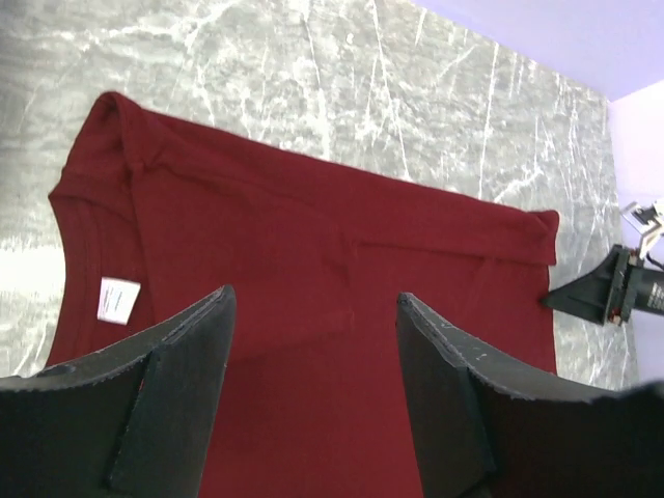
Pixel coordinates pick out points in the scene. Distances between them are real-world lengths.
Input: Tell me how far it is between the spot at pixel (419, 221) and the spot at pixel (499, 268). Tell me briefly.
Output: ~0.152 meters
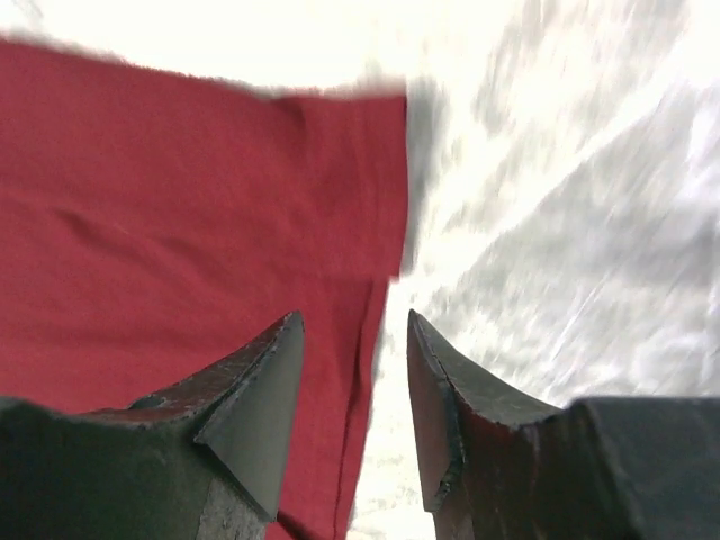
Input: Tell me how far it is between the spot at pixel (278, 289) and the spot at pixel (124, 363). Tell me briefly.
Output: ~0.122 meters
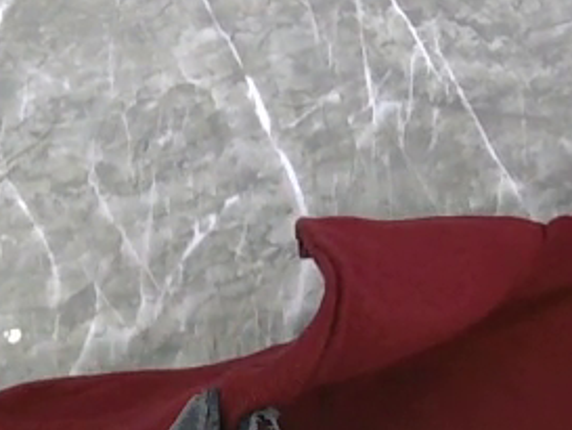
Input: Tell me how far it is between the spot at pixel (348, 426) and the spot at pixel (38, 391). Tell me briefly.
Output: ~0.134 meters
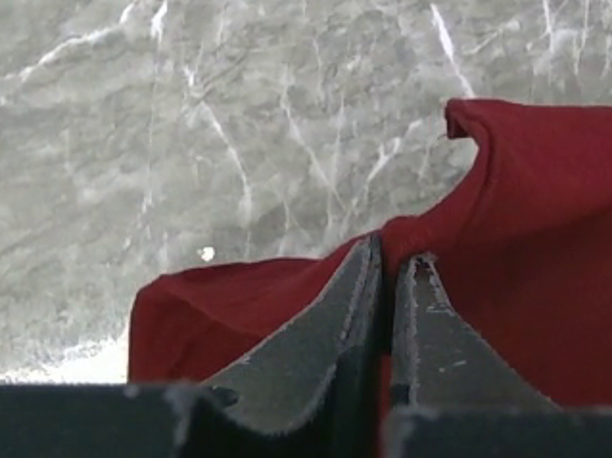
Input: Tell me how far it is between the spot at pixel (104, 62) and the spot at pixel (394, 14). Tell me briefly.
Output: ~0.146 meters
